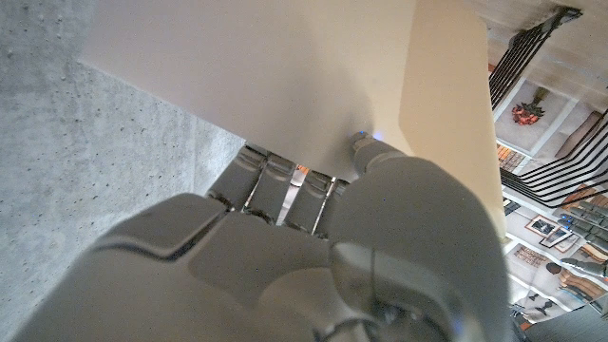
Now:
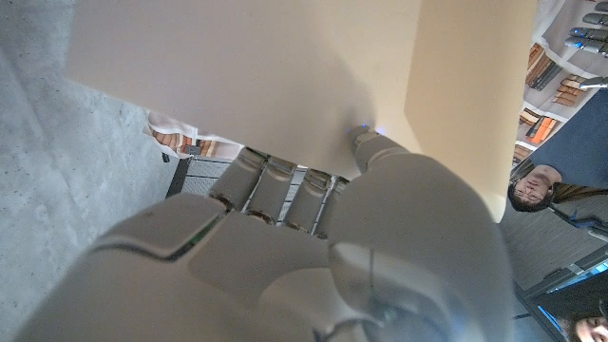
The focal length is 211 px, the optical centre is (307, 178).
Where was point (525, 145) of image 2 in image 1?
[597, 282]
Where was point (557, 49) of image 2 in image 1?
out of view
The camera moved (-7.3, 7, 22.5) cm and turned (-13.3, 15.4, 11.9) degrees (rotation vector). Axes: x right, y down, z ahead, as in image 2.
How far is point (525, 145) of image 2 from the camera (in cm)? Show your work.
Match in image 1: (597, 282)
Lens distortion: small, but non-square pixels can throw off triangulation
Estimated depth ~ 101.1 cm
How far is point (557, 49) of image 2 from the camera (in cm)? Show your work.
Match in image 1: out of view, so can't triangulate
Estimated depth ~ 80.8 cm
